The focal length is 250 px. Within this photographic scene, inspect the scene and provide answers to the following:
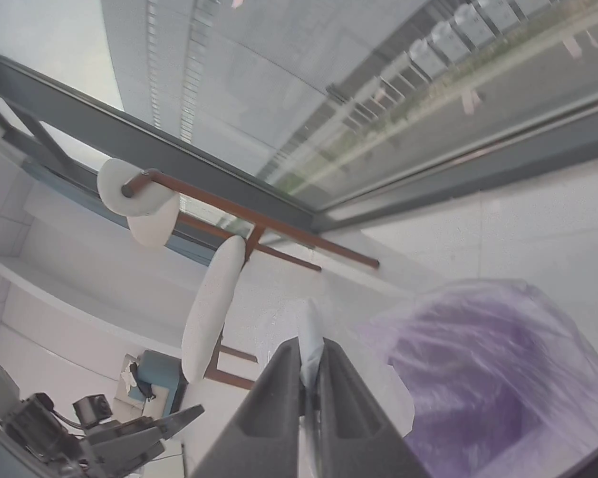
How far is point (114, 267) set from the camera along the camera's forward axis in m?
2.601

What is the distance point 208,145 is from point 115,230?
100.84 inches

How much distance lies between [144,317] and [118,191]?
2988 mm

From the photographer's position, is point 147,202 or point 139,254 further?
point 139,254

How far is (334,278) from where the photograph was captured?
35.94 inches

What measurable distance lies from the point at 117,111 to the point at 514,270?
4.423 ft

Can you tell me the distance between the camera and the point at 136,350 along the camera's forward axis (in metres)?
2.729

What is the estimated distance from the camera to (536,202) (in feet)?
1.181

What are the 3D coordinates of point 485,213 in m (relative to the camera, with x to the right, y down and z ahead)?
(0.420, -0.050, 0.466)

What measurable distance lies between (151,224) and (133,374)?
2.831m

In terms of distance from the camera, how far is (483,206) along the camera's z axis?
0.474 m

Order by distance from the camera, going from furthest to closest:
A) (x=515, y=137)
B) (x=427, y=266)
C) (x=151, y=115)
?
(x=151, y=115) → (x=427, y=266) → (x=515, y=137)

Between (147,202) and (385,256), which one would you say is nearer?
(147,202)

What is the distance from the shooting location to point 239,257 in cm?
60.0

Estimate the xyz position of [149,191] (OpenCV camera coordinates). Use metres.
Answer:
(-0.314, -0.093, 0.464)

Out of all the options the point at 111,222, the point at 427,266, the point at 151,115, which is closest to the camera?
the point at 427,266

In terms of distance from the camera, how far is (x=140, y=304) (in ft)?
8.916

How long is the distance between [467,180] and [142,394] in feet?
11.965

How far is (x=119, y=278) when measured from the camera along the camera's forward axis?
2626 millimetres

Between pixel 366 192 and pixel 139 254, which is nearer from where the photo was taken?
pixel 366 192

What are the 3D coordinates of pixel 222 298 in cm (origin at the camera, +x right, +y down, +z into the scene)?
(-16.9, 13.1, 52.9)

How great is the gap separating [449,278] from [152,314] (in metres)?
3.239

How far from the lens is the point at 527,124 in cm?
34.2
